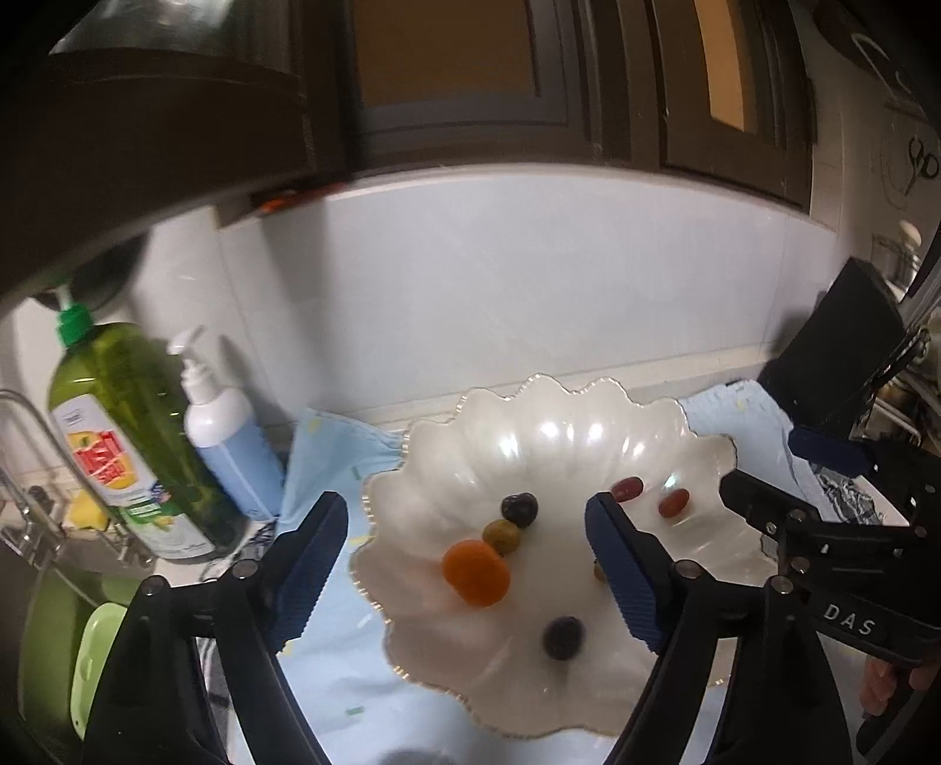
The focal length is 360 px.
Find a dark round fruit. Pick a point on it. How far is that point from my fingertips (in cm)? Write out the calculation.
Where the fingertips would meet: pixel (465, 494), depth ~ 13.1 cm
Dark round fruit: pixel (519, 509), depth ~ 25.9 cm
Ahead = object depth - fingertip depth = 25.9 - 13.1 = 12.8 cm
Right of the fingertips ~ 4.0 cm
Down from the fingertips ~ 4.6 cm
Distance = sqrt(ahead**2 + right**2 + down**2) = sqrt(12.8**2 + 4.0**2 + 4.6**2) = 14.2 cm
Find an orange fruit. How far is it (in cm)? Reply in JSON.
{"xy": [475, 572], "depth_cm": 20.2}
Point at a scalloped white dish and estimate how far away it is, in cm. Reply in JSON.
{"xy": [588, 424], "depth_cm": 30.7}
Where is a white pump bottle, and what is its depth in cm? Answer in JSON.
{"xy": [226, 435], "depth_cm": 22.6}
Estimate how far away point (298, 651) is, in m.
0.190
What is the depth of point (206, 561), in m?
0.246
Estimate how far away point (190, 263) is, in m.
0.207
